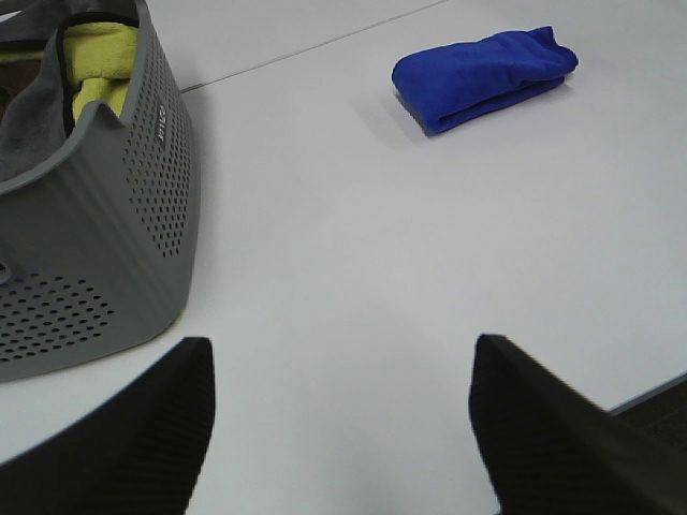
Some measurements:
(1) Estimate the distance between the camera and the towel at (x=485, y=78).
Options: 29.4 cm | 53.7 cm
Solution: 53.7 cm
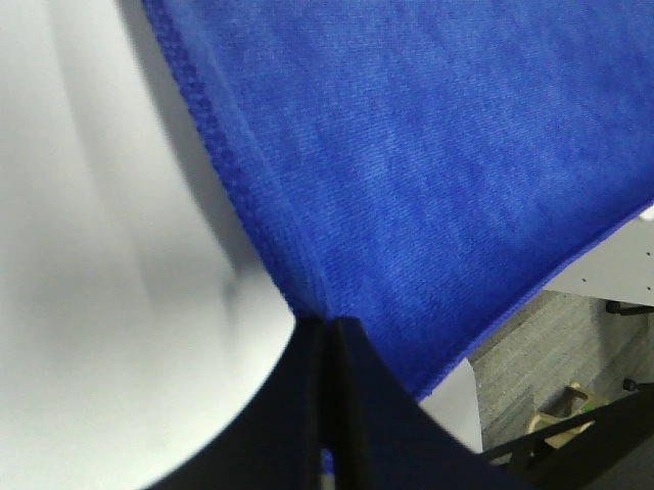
(2) Estimate the distance between the camera and pixel (x=69, y=301).
Options: 6.1 cm | 12.5 cm | 3.0 cm | 25.4 cm
Solution: 12.5 cm
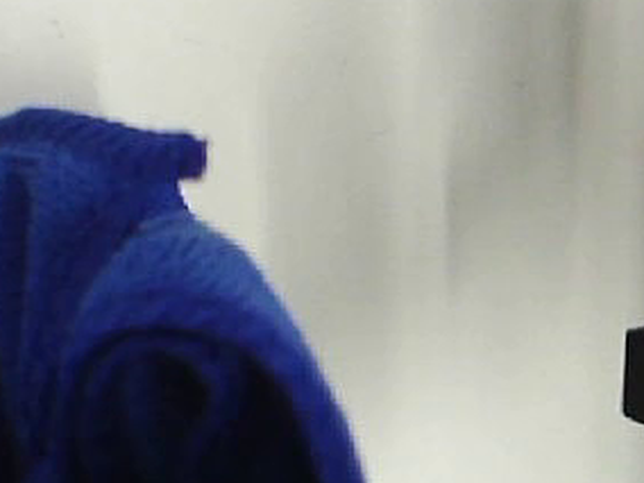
(3) Estimate the distance between the camera and pixel (x=597, y=339).
Options: 38.2 cm | 18.9 cm
Solution: 38.2 cm
